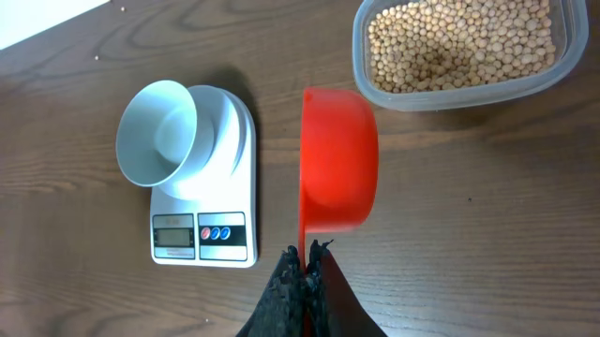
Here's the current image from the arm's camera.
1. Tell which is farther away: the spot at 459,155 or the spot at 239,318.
the spot at 239,318
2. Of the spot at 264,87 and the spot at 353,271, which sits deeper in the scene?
the spot at 264,87
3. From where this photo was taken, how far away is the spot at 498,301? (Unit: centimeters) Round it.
25 cm
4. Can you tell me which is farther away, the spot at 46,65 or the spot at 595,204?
the spot at 46,65
